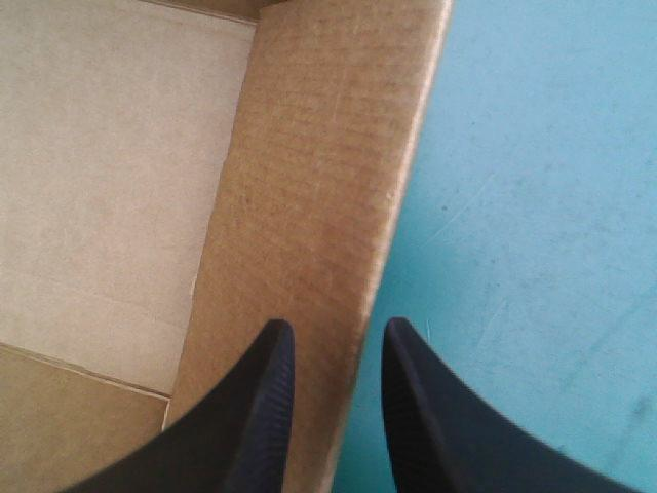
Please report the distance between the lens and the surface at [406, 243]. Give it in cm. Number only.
22.9
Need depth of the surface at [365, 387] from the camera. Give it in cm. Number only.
23.3
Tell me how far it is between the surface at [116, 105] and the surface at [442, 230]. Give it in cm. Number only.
16.0
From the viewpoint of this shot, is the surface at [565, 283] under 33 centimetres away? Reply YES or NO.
YES
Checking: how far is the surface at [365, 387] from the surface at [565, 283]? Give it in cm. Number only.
9.9
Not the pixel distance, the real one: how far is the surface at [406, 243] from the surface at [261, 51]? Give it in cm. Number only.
10.4
